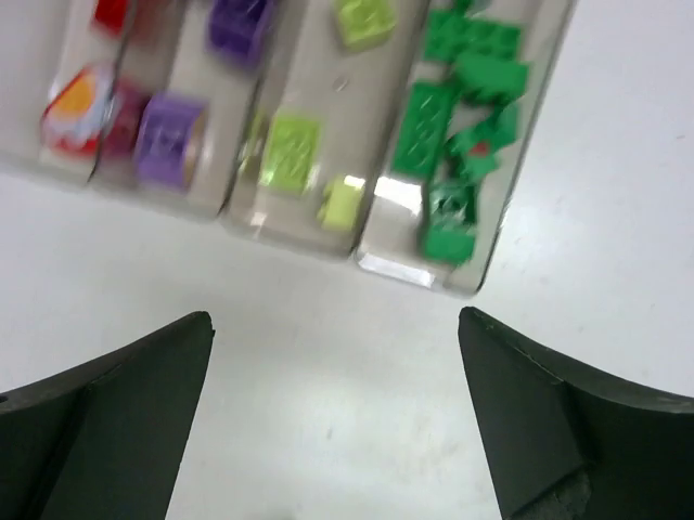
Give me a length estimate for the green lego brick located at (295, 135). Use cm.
4.7 cm.
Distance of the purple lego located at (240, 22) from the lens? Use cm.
25.0 cm.
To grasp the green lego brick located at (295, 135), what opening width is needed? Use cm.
3.1 cm.
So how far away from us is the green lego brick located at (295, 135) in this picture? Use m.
0.275 m.
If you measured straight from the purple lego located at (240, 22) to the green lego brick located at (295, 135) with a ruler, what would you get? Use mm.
72 mm.
